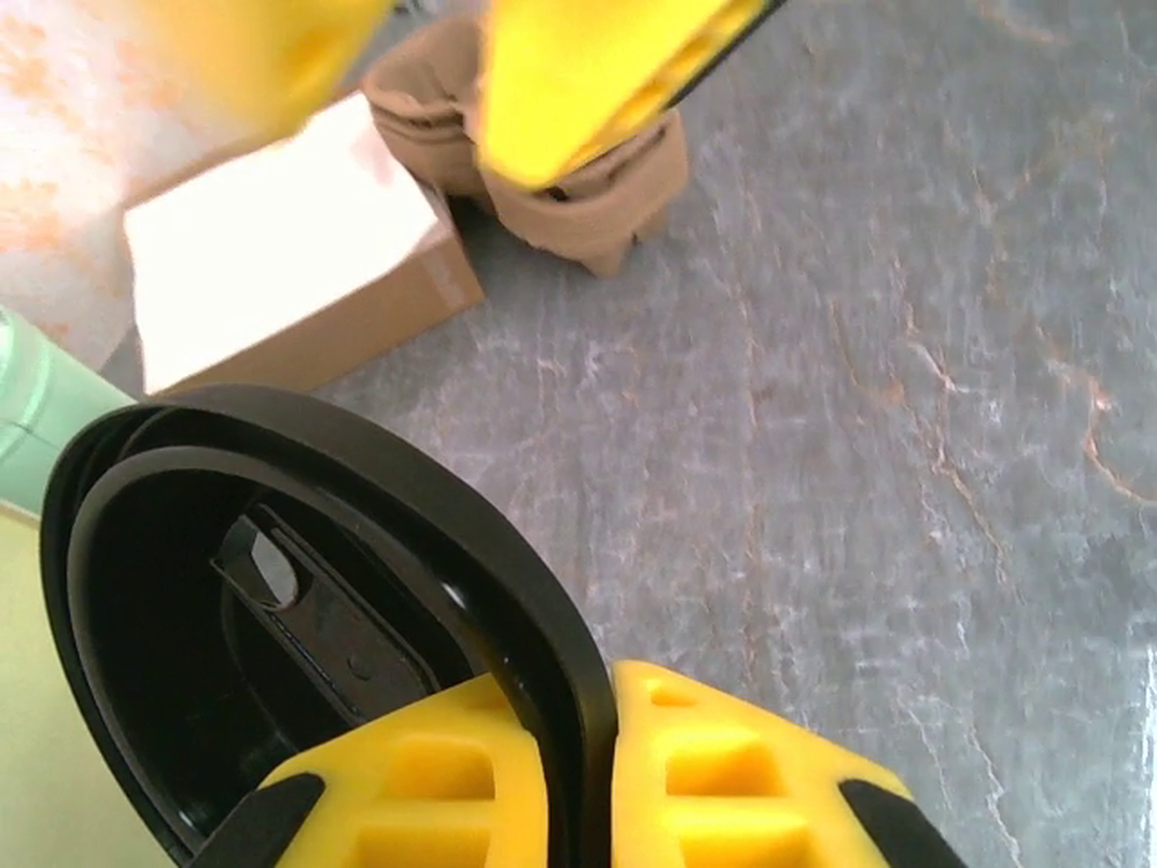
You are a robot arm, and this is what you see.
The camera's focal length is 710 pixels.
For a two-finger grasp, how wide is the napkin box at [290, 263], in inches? Approximately 8.1 in.
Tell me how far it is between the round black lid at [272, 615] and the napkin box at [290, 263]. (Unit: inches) It comes to 15.4 in.
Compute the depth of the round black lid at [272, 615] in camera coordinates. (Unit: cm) That's 10.9 cm.
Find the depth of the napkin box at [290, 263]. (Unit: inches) Roughly 17.8 in from the viewpoint.
